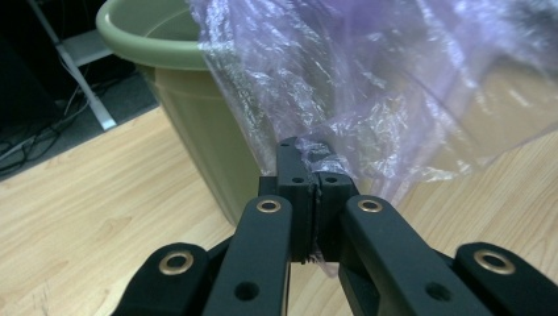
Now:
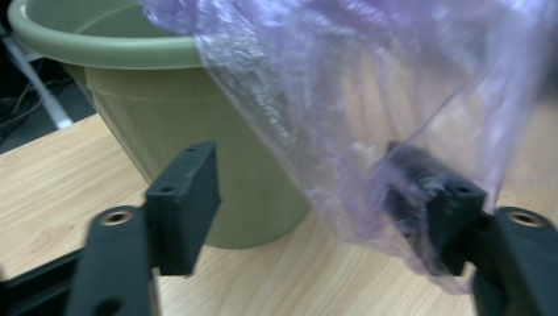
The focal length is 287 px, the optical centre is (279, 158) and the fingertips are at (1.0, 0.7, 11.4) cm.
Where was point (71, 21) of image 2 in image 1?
[142, 26]
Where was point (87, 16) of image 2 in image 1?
[153, 21]
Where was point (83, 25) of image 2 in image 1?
[151, 29]
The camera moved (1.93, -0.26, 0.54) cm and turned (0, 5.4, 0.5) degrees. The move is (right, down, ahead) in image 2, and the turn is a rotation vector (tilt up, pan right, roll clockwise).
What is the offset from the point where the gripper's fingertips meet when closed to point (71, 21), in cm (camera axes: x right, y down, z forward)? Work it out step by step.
In image 1: (142, 26)
Lens distortion: small
Corrected for the turn = (142, 26) rotated by (0, -5.4, -0.5) degrees = (106, 21)
Shift in x = 106 - 71 = 35 px
Pixels from centre = 106 - 279 = -173 px
Depth = (focal length · move right - pixels from centre · move ahead) / shift = (287 · 1.93 - (-173) · 0.54) / 35 = (553.91 - (-93.42)) / 35 = 647.33 / 35 = 18.5 cm
Right of the camera ≈ -13.6 cm
Down from the camera ≈ -8.9 cm
Offset = (right, down, depth) - fingertips = (-13.6, -8.9, 18.5) - (1.0, 0.7, 11.4) = (-14.6, -9.6, 7.1) cm
Between the fingers? no
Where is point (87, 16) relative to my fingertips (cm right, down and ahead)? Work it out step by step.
In image 1: (153, 21)
Lens distortion: small
Corrected for the turn = (153, 21) rotated by (0, -5.4, -0.5) degrees = (118, 16)
Shift in x = 118 - 87 = 31 px
Pixels from centre = 118 - 279 = -161 px
Depth = (focal length · move right - pixels from centre · move ahead) / shift = (287 · 1.93 - (-161) · 0.54) / 31 = (553.91 - (-86.94)) / 31 = 640.85 / 31 = 20.7 cm
Right of the camera ≈ -14.0 cm
Down from the camera ≈ -10.4 cm
Offset = (right, down, depth) - fingertips = (-14.0, -10.4, 20.7) - (1.0, 0.7, 11.4) = (-15.0, -11.1, 9.3) cm
Between the fingers? no
